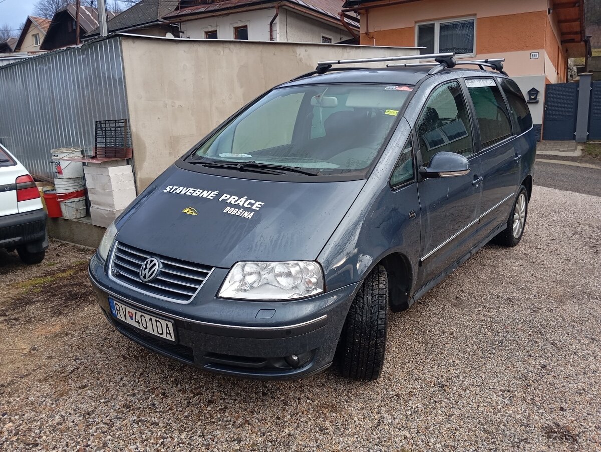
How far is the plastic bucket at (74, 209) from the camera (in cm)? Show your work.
Endpoints: (60, 207), (86, 207)
Actual span: about 31.1 cm
Apparent span = 86 - 60 = 26 px
Focal length: about 500 px
Depth = focal length * actual span / apparent span = 500 * 31.1 / 26 = 598.1 cm
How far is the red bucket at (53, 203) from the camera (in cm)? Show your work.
Endpoints: (48, 190), (56, 218)
Actual span: about 35.2 cm
Apparent span = sqrt((56 - 48)^2 + (218 - 190)^2) = 29 px
Depth = focal length * actual span / apparent span = 500 * 35.2 / 29 = 606.9 cm
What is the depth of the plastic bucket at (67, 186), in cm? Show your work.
Endpoints: (54, 186), (84, 184)
Actual span: about 35.8 cm
Apparent span = sqrt((84 - 54)^2 + (186 - 184)^2) = 30 px
Depth = focal length * actual span / apparent span = 500 * 35.8 / 30 = 596.7 cm
